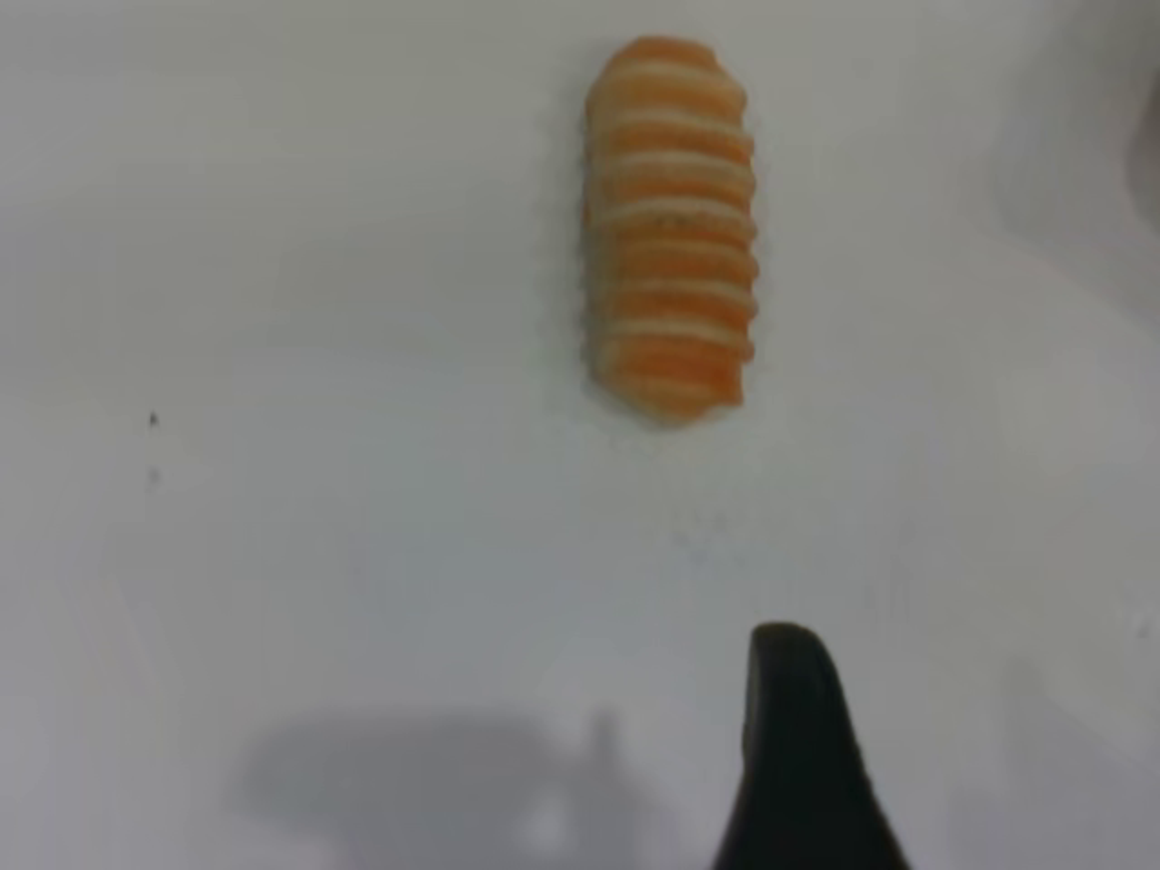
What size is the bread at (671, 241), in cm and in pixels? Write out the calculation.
True span: about 13.8 cm
Opposite edges: (663, 38), (679, 422)
Span in pixels = sqrt((679 - 663)^2 + (422 - 38)^2) = 384 px
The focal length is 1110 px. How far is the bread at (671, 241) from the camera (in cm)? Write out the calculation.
Depth = focal length * true span / span in pixels = 1110 * 13.8 / 384 = 39.9 cm
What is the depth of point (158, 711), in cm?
33.6
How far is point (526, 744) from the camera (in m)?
0.351
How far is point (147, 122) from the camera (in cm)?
39.9
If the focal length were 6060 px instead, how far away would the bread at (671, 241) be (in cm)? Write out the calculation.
Depth = focal length * true span / span in pixels = 6060 * 13.8 / 384 = 217.8 cm
